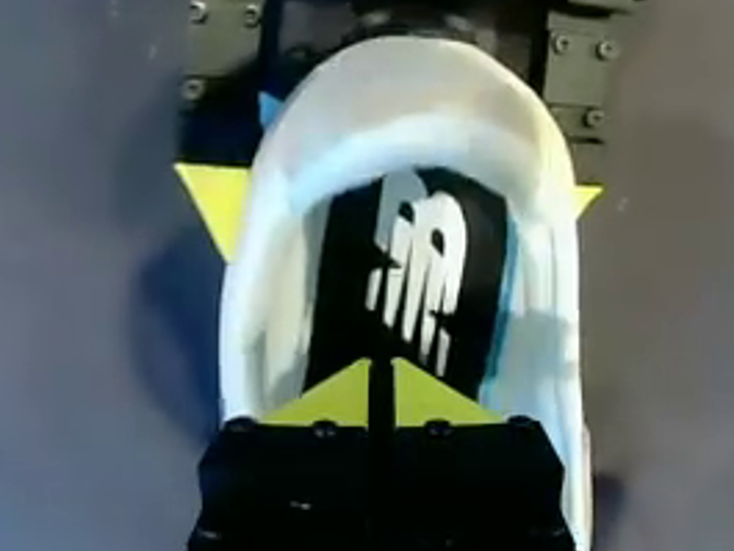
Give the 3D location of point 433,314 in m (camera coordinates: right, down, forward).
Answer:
(0.019, 0.012, 0.171)

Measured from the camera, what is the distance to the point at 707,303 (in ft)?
0.737

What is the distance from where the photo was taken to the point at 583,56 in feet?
0.472

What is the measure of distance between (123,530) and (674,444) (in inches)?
10.05

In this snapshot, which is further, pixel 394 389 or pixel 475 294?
pixel 475 294

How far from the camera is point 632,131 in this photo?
20.3cm

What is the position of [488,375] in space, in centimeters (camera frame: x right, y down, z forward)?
(3.5, 3.0, 16.9)

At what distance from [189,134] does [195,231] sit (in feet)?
0.211

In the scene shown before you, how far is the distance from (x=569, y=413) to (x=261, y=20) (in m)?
0.124

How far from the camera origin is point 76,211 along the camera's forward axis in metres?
0.198

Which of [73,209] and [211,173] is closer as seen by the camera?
[211,173]

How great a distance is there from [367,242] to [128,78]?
10.4cm

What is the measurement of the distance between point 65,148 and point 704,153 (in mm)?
251

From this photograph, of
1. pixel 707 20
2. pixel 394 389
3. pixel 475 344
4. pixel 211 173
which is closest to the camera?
pixel 394 389

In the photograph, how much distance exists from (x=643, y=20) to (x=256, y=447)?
8.02 inches

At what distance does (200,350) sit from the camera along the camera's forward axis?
0.703 feet

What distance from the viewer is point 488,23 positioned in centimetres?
18.5

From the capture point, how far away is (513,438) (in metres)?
0.087

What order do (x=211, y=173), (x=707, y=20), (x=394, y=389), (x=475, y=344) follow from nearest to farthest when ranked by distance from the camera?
(x=394, y=389) → (x=211, y=173) → (x=475, y=344) → (x=707, y=20)

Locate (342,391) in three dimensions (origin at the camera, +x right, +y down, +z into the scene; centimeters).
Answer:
(-0.4, 2.1, 10.1)

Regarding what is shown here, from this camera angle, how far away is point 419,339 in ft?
0.572

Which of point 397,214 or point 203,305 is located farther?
point 203,305

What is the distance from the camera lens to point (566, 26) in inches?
5.53
